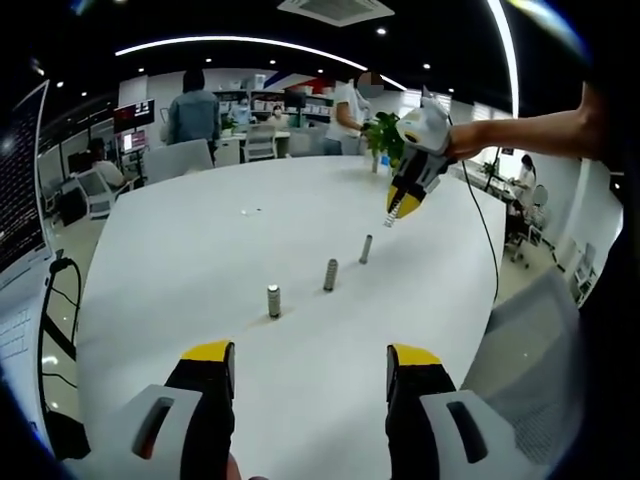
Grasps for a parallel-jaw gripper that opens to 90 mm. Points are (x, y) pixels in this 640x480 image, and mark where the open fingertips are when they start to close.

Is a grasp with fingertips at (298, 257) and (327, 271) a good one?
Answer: No

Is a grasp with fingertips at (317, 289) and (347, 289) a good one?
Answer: No

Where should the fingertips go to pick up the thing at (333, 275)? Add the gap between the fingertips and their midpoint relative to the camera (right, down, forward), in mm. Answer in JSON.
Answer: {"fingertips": [[310, 276], [350, 277]], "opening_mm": 62, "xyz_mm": [24, 42, 320]}

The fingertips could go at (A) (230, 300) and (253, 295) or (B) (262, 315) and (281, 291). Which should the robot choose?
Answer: B

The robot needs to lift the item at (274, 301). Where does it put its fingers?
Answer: [[258, 298], [292, 308]]

